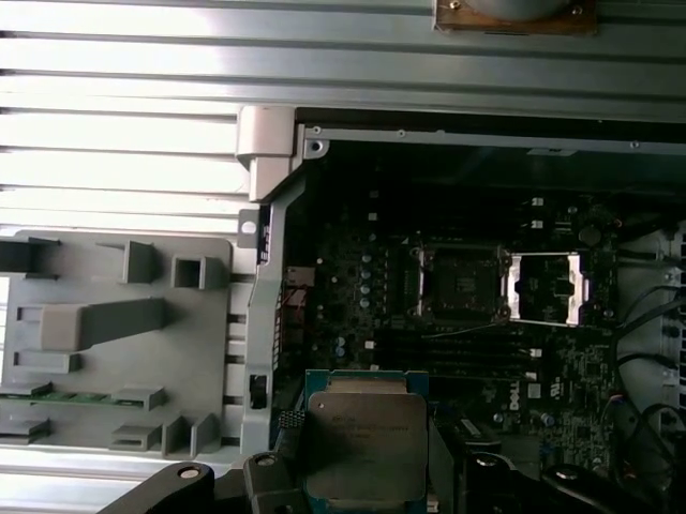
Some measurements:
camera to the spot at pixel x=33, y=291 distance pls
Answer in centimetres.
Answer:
around 41 cm
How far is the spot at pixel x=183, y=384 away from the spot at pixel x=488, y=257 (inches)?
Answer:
around 12 in
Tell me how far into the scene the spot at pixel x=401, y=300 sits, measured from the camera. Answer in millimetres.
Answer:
around 393 mm
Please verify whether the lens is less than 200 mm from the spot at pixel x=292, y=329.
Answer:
no
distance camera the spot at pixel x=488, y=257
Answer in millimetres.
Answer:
around 392 mm
